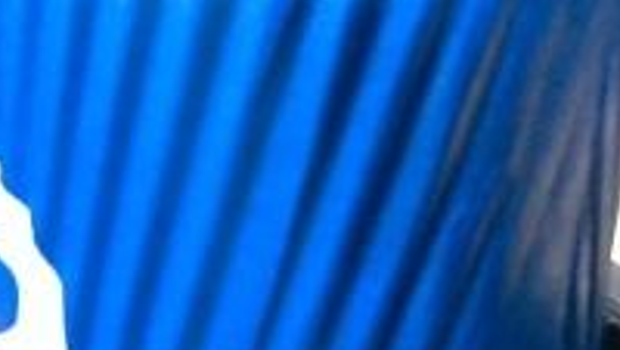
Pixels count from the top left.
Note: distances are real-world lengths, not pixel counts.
1. How far off is pixel 75,240 from pixel 10,13? Reply in plain English.
approx 1.7 cm
2. Is pixel 401,116 in excess of 8 cm from the lens?
No.
3. How far away from the viewer does pixel 333,175 sit? Reply in plain English.
Somewhere near 4.7 cm.
